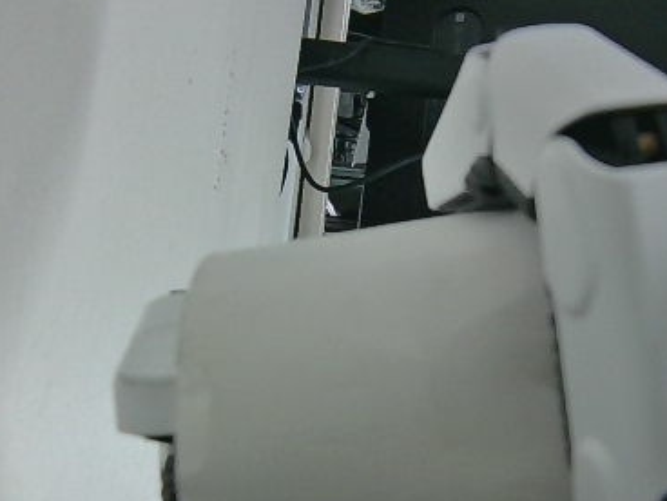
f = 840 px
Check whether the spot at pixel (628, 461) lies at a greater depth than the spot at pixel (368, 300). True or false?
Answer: False
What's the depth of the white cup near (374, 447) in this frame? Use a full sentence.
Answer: The range from the camera to the white cup near (374, 447) is 4 in.
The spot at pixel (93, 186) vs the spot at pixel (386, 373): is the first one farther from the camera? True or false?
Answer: True
